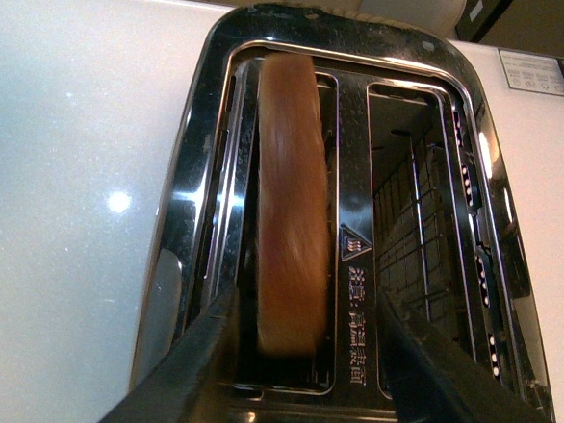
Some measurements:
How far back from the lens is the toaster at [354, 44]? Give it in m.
~0.196 meters

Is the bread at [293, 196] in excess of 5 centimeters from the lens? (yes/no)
yes

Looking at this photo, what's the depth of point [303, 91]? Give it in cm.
~12.8 centimeters

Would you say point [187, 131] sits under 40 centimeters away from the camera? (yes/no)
yes

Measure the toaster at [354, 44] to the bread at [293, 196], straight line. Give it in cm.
~12.0 centimeters

